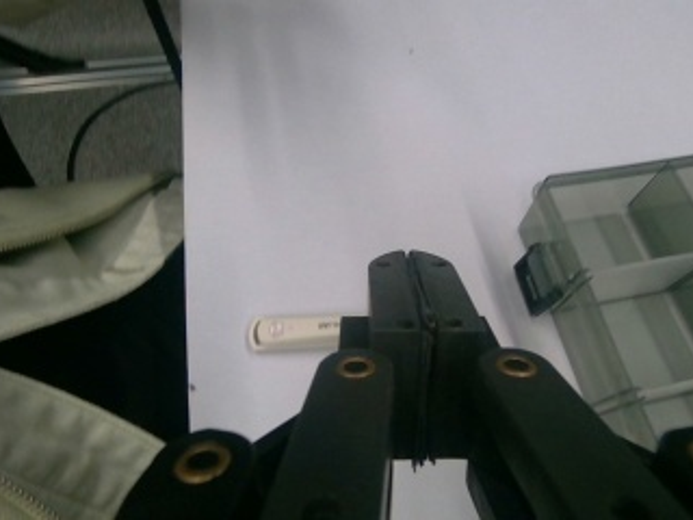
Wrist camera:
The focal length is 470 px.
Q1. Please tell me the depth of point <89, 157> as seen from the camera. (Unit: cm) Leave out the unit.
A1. 107.4

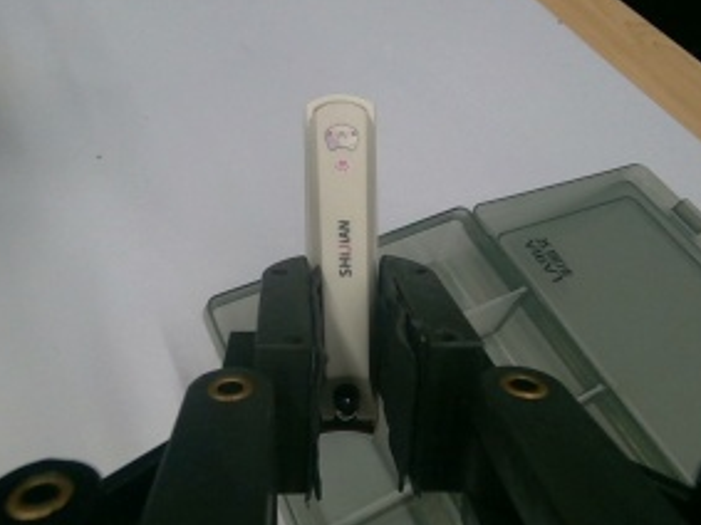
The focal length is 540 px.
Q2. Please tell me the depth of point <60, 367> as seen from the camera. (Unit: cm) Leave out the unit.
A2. 23.2

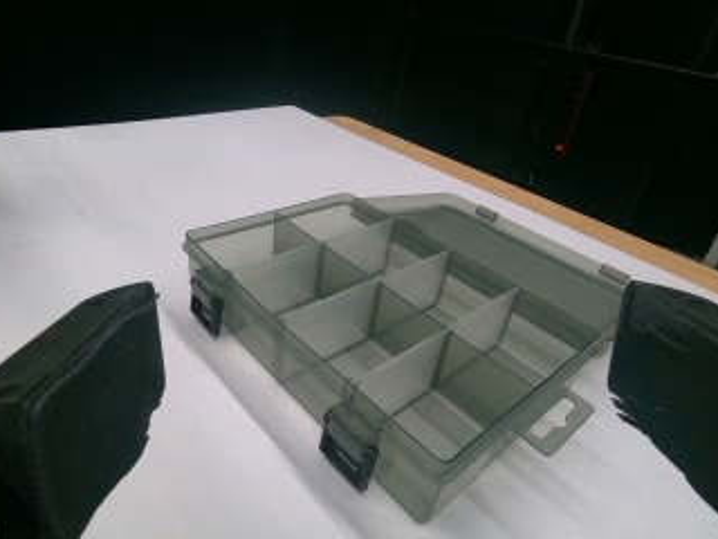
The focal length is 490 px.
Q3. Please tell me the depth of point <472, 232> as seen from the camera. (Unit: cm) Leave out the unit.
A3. 41.4

